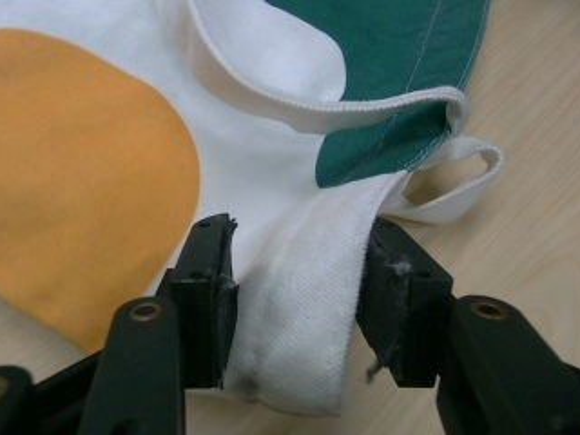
Q: What's the depth of the white strap at [303, 307] in this frame?
A: ~83 mm.
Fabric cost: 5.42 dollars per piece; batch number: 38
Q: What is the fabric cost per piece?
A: The fabric costs 5.42 dollars per piece.
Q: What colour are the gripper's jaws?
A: Black
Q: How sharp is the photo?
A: The photo is a little soft and grainy, without much crisp detail.
Q: The spot at [174, 98] vs the spot at [343, 254]: how much deeper into the scene is the first?
A: ~88 mm.
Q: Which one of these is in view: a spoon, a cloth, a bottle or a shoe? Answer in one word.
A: Cloth
Q: Depth estimate for the spot at [468, 347], please.
A: ~63 mm.
